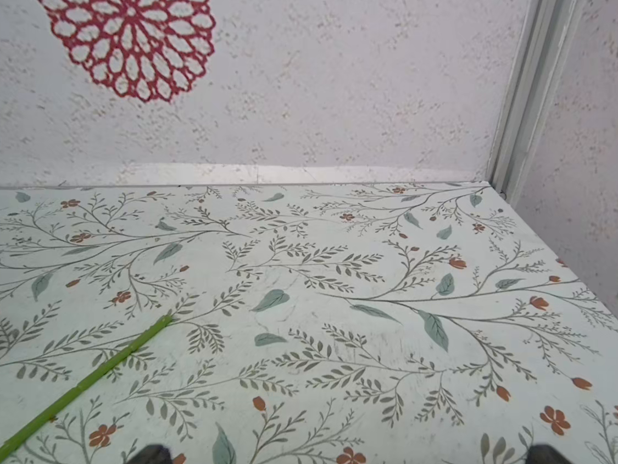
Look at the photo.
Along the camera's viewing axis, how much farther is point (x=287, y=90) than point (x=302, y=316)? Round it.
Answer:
20 centimetres
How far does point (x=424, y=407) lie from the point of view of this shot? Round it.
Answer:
22 centimetres
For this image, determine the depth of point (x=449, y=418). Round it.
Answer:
21 centimetres
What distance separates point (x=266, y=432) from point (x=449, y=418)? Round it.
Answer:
11 centimetres
